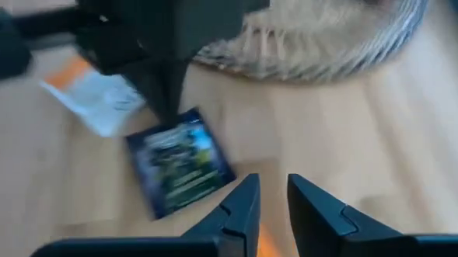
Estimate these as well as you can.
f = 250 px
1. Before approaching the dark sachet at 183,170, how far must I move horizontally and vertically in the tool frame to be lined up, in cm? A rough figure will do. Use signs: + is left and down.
[+6, +3]
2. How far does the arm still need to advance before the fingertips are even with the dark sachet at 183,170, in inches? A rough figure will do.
3
